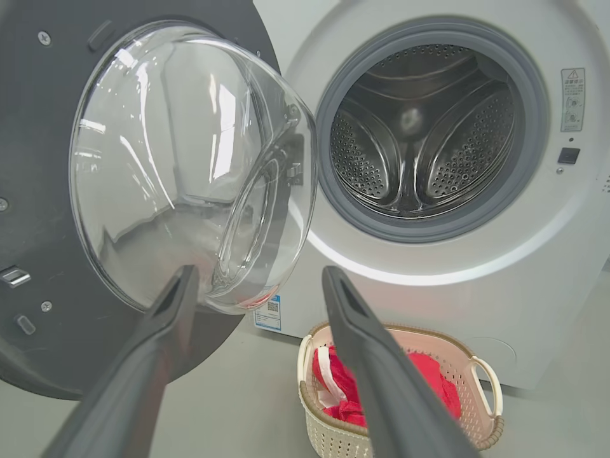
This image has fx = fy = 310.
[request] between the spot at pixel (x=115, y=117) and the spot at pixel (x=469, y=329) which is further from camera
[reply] The spot at pixel (x=469, y=329).
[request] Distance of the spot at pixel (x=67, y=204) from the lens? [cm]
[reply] About 16.8 centimeters.
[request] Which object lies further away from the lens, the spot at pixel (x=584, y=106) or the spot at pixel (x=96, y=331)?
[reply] The spot at pixel (x=584, y=106).
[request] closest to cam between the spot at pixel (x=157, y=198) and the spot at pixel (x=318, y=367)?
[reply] The spot at pixel (x=157, y=198).
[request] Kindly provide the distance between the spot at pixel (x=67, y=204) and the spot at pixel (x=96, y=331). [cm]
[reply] About 9.4 centimeters.
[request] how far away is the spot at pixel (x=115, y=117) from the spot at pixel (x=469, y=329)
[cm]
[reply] About 62.8 centimeters.
